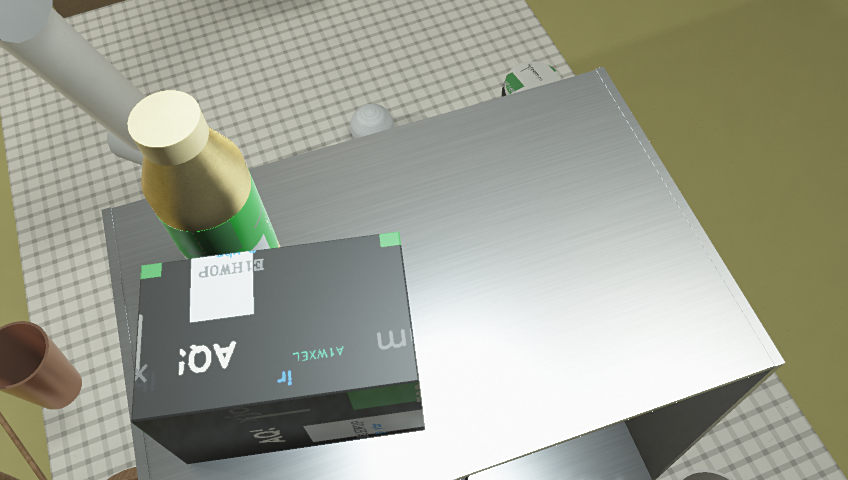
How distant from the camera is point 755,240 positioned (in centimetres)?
205.0

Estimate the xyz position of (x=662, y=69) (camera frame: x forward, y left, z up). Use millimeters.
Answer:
(2369, -763, 545)

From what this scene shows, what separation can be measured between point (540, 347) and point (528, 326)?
0.52 inches

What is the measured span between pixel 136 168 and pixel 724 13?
6.824ft

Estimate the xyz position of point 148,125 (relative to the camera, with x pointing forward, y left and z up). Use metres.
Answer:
(0.306, 0.114, 0.047)

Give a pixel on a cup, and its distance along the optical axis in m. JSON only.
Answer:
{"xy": [23, 360], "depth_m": 0.814}

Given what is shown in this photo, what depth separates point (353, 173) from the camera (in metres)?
0.449

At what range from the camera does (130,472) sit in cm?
89.3

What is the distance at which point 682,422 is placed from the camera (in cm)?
51.8

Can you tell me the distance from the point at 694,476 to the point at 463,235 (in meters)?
0.535

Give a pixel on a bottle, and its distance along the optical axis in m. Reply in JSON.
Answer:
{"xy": [197, 180], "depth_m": 0.322}

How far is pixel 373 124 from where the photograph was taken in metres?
1.085

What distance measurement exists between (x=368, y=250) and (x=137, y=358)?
10.9 cm

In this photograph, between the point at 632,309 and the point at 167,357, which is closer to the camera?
the point at 167,357

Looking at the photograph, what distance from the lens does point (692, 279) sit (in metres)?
0.406

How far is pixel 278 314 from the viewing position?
0.322 m

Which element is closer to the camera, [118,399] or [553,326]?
[553,326]

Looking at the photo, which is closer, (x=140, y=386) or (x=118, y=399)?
(x=140, y=386)

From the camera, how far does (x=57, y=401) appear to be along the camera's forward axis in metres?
0.813
